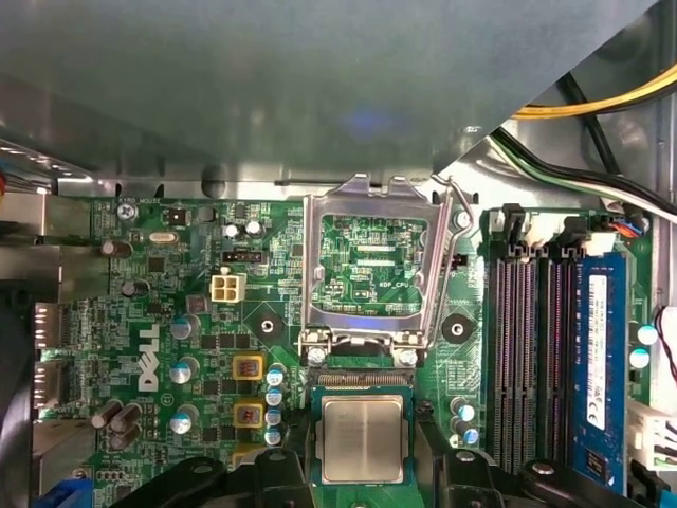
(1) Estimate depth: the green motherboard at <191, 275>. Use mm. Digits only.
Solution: 165
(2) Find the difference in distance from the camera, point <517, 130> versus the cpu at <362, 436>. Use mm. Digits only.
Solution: 26
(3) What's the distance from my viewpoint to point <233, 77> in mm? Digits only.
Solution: 75
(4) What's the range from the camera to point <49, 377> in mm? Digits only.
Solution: 157
